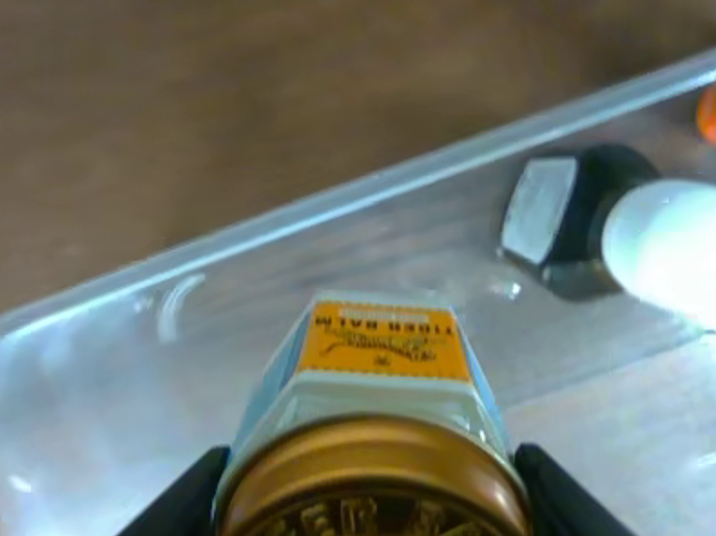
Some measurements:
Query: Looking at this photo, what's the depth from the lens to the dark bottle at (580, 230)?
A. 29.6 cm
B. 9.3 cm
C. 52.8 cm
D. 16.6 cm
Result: D
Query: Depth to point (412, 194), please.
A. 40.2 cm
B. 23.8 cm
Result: B
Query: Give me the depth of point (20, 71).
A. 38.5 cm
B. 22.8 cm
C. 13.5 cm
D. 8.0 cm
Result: B
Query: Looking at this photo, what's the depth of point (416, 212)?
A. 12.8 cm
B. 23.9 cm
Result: B
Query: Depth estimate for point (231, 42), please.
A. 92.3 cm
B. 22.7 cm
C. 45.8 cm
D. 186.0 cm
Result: B
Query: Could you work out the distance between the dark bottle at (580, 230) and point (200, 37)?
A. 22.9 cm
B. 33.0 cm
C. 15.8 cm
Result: C
